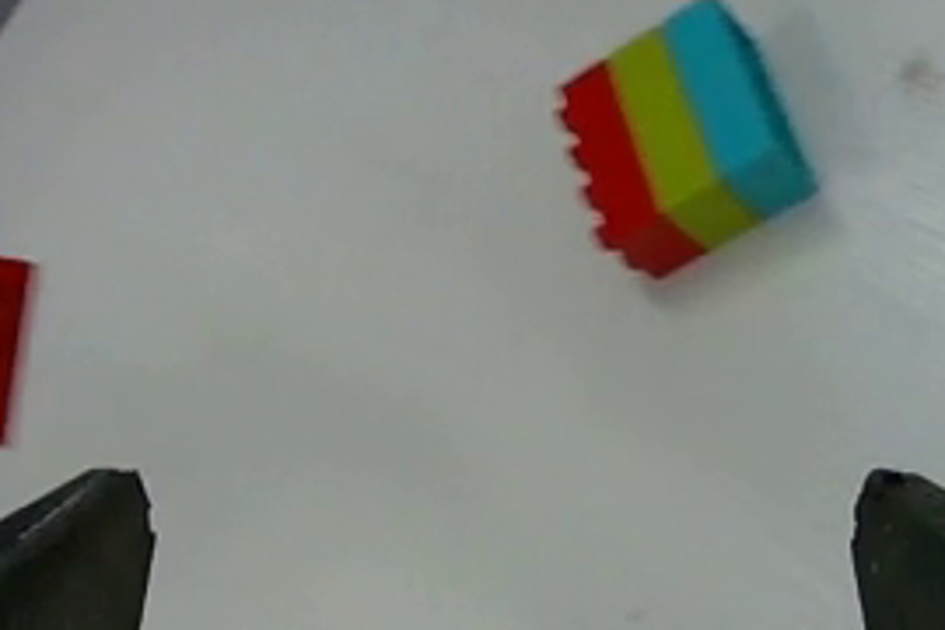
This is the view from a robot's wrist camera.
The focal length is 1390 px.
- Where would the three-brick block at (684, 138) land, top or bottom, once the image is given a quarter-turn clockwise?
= bottom
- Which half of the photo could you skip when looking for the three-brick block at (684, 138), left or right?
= left
